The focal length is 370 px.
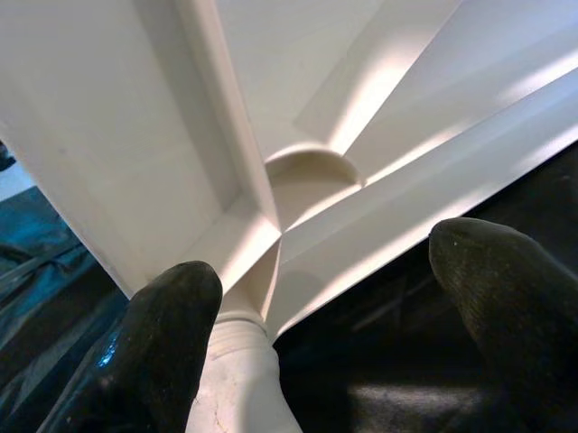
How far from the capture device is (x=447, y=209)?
0.791 ft

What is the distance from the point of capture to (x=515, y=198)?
0.830 feet

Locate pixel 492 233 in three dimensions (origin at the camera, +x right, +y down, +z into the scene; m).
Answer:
(0.045, 0.005, 0.082)

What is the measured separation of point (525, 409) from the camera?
0.226ft

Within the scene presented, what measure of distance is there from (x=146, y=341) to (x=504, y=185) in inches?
10.53

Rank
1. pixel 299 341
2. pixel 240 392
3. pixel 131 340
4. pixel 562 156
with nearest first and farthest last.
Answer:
pixel 131 340
pixel 240 392
pixel 299 341
pixel 562 156

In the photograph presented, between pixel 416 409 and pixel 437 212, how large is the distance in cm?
12.6

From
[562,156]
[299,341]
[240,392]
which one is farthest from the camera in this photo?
[562,156]

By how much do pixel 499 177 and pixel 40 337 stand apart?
314 mm

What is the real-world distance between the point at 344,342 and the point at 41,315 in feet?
0.608

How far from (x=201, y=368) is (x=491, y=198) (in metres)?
0.236

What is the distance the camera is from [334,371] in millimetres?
171

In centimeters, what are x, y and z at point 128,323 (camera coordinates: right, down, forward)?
(-3.0, 2.0, 6.7)

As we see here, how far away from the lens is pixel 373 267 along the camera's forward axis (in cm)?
21.6

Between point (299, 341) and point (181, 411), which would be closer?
point (181, 411)

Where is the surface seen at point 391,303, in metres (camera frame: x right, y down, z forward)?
(0.054, 0.049, 0.197)

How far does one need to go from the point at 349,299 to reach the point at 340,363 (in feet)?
0.125

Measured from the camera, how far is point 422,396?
0.158 metres

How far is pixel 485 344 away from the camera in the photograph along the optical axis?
79 mm

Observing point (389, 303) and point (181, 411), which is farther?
point (389, 303)

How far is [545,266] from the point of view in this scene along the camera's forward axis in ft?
0.226

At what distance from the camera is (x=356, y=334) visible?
0.185 metres

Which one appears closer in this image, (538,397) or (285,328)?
(538,397)
